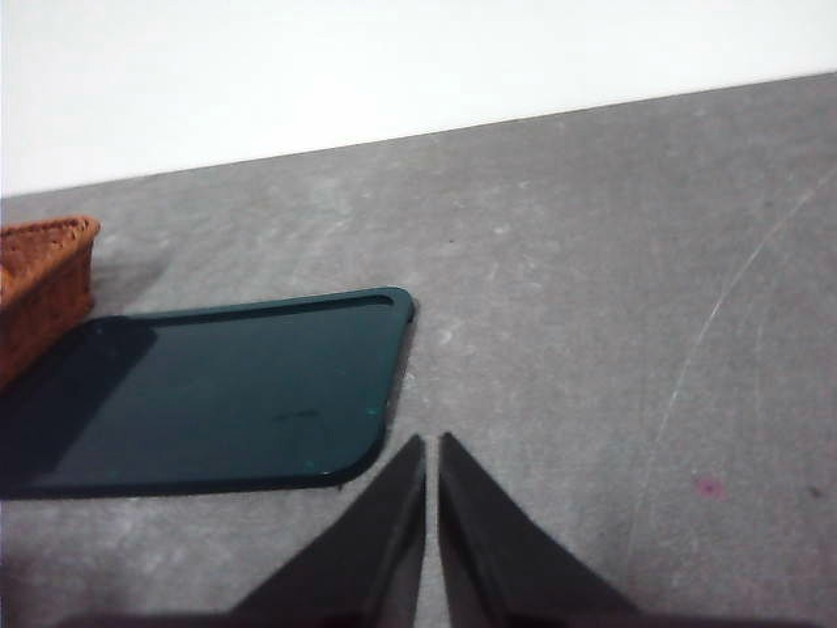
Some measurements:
the wicker basket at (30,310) sideways distance from gripper	left 279 millimetres
jaw tips to the wicker basket forward along the gripper's pointing direction	283 millimetres
